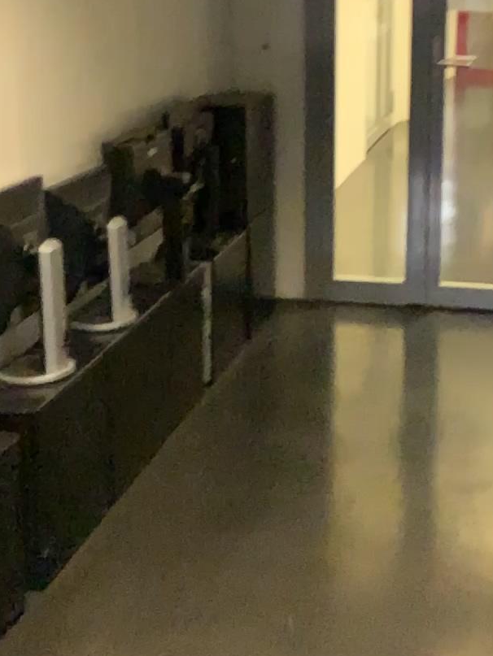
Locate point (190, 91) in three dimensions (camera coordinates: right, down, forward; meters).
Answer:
(-0.21, -0.88, 4.86)

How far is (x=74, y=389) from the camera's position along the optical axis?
3.49m

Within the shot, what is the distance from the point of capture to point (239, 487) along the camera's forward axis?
3.79 metres

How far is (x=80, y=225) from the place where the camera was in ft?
11.9

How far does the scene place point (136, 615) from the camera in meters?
3.13

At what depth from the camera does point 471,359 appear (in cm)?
484

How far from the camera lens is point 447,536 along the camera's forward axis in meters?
3.48

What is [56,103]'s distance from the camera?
364 cm

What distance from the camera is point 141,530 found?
3541mm

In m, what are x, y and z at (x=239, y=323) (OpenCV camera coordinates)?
(-0.03, -0.02, 5.00)

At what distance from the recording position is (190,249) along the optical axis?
452 cm
